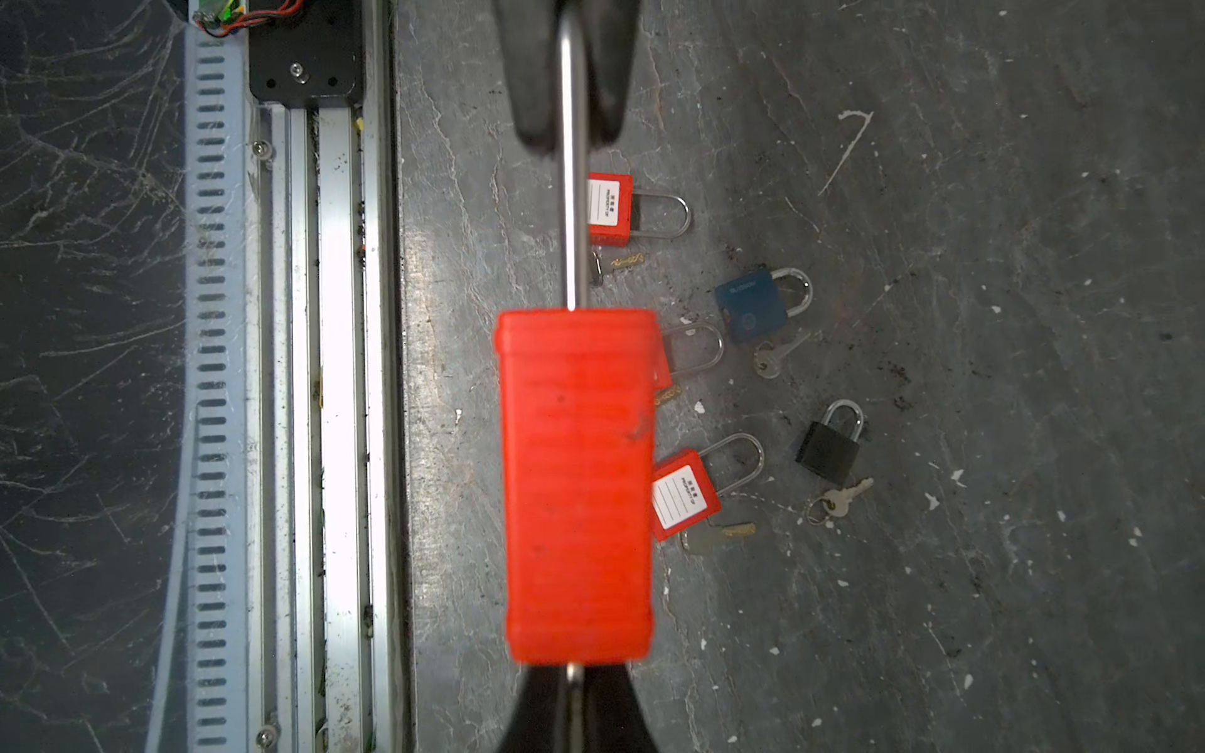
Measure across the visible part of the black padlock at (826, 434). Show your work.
Real size ≈ 3.6 cm
Edge pixels: (809, 427), (858, 449)
Size in pixels = √((858 − 809)² + (449 − 427)²) = 54 px
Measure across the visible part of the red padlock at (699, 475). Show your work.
Real size ≈ 4.0 cm
Edge pixels: (686, 450), (718, 511)
Size in pixels = √((718 − 686)² + (511 − 450)²) = 69 px
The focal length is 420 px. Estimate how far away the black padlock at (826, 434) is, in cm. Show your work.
Distance from the camera = focal length × real size ÷ size in pixels = 420 × 3.6 ÷ 54 = 28.0 cm
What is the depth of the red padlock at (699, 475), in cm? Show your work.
Distance from the camera = focal length × real size ÷ size in pixels = 420 × 4.0 ÷ 69 = 24.3 cm
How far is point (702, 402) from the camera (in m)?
0.286
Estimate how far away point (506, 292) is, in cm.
28.6
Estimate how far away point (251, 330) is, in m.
0.277
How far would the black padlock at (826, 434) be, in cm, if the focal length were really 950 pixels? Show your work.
Distance from the camera = focal length × real size ÷ size in pixels = 950 × 3.6 ÷ 54 = 63.3 cm
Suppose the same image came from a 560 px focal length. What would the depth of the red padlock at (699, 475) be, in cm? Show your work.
Distance from the camera = focal length × real size ÷ size in pixels = 560 × 4.0 ÷ 69 = 32.5 cm
